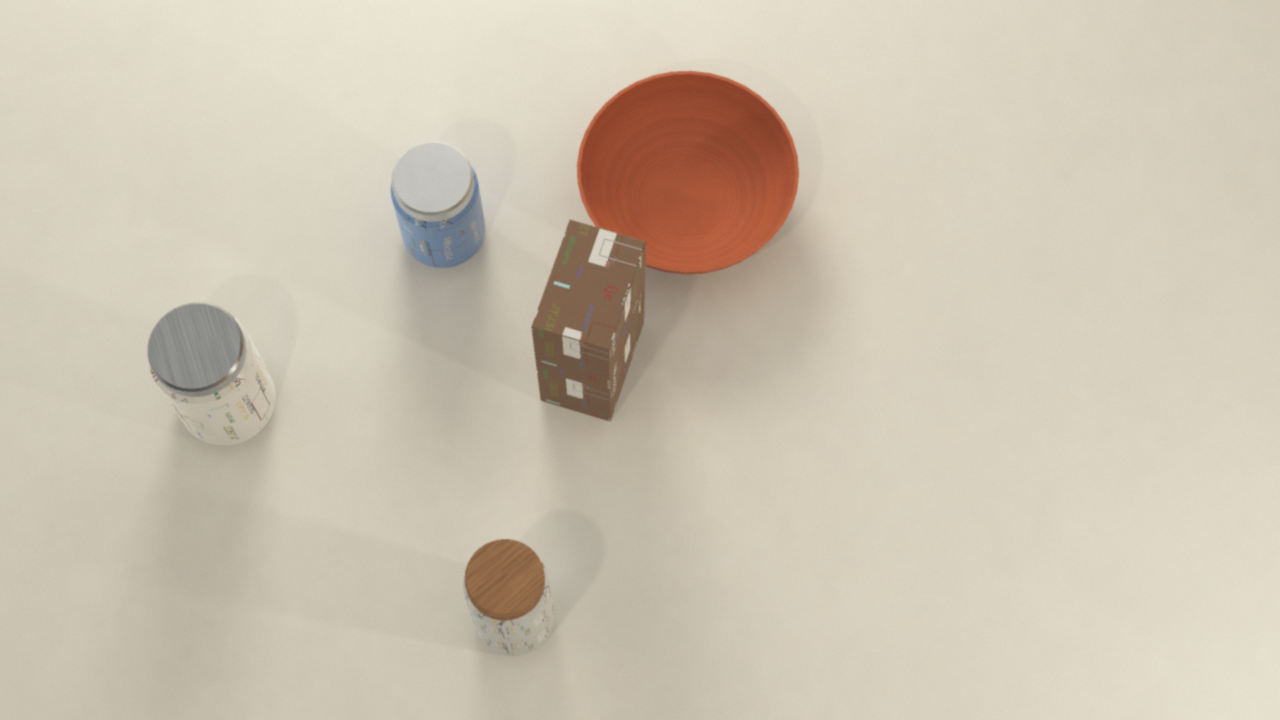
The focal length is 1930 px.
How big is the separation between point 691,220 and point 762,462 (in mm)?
211

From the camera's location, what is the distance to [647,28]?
5.342ft

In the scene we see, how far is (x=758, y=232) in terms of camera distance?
1.538m

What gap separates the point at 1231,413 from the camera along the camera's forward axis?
59.62 inches

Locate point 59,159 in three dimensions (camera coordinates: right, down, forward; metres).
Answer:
(-0.477, -0.165, 1.582)

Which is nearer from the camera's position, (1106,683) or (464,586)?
(464,586)

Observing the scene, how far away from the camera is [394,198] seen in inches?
58.19

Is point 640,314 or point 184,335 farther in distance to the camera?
point 640,314

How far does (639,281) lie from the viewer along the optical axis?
141.7cm

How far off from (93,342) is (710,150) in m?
0.519

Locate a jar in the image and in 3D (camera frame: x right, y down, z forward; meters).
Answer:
(438,204), at (-0.152, -0.118, 1.457)

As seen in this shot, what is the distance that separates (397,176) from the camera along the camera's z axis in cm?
146.5

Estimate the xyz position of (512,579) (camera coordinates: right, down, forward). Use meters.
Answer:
(-0.088, 0.152, 1.330)

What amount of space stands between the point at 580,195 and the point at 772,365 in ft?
0.665

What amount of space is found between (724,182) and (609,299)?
9.78 inches

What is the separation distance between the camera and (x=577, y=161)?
1.523 m

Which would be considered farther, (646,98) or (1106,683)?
(646,98)

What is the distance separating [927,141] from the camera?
1594mm

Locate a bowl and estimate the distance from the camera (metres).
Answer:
(689,170), 1.579 metres
